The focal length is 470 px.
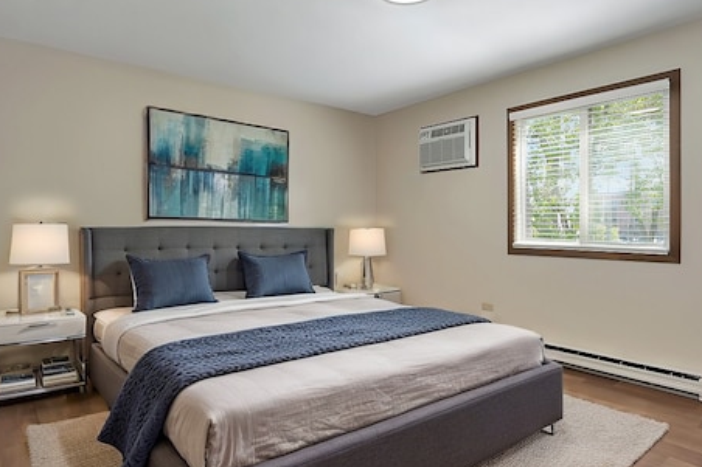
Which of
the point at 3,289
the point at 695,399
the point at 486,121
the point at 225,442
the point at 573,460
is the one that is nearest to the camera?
the point at 225,442

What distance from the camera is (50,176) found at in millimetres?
3621

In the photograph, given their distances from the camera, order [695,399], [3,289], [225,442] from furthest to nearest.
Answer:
[3,289] → [695,399] → [225,442]

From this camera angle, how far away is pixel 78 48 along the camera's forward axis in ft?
11.8

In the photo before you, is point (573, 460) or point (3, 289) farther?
point (3, 289)

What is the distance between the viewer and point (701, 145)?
2.91 meters

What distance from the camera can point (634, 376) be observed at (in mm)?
3224

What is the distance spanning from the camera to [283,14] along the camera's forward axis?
2.97 meters

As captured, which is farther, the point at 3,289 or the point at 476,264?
the point at 476,264

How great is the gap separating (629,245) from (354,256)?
2854mm

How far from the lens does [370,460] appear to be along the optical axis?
5.79 ft

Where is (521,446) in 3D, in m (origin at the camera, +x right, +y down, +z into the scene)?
(0.90, 1.12, 2.42)

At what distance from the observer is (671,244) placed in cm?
305

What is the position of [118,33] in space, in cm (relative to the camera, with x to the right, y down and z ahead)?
(-157, -137, 330)

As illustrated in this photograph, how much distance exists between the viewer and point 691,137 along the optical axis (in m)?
2.95

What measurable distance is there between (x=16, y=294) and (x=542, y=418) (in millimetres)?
3624

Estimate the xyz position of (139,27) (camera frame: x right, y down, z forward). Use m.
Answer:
(-1.39, -1.37, 3.19)

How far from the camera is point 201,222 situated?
4.26 meters

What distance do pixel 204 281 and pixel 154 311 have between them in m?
0.45

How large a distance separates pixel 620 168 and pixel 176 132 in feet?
11.7

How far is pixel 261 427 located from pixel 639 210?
2991 mm

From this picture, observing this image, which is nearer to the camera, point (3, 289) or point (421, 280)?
point (3, 289)

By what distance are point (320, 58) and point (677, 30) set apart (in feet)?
8.23
